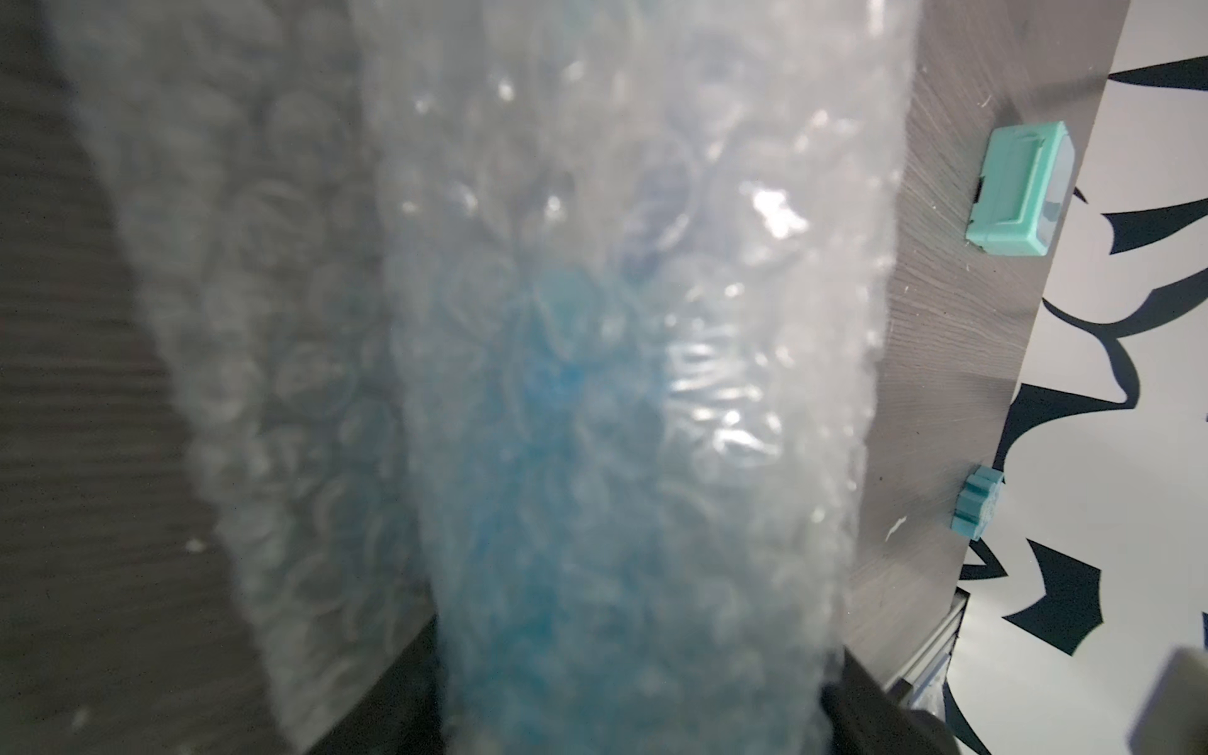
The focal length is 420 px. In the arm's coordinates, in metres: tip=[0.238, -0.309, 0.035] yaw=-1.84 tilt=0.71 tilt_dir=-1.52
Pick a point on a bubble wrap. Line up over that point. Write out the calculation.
Bubble wrap: at (220, 87)
Spot straight below the gripper: (564, 557)
Gap right in the picture ≈ -0.049 m
Gap up in the picture ≈ 0.092 m
Picture right, in the arm's axes = (cos(yaw), sin(yaw)) = (cos(-1.84), sin(-1.84)) = (-0.266, -0.964)
Picture up, in the arm's axes = (-sin(yaw), cos(yaw)) = (0.964, -0.266)
Move = gap right × picture right + gap up × picture up = -0.049 × (-0.266, -0.964) + 0.092 × (0.964, -0.266) = (0.102, 0.023) m
Target = tip + move = (0.238, -0.309) + (0.102, 0.023) = (0.340, -0.286) m
Distance to move = √(0.102² + 0.023²) = 0.105 m
Lined up before the move (within 0.02 m)? 0.105 ≥ 0.02, so no
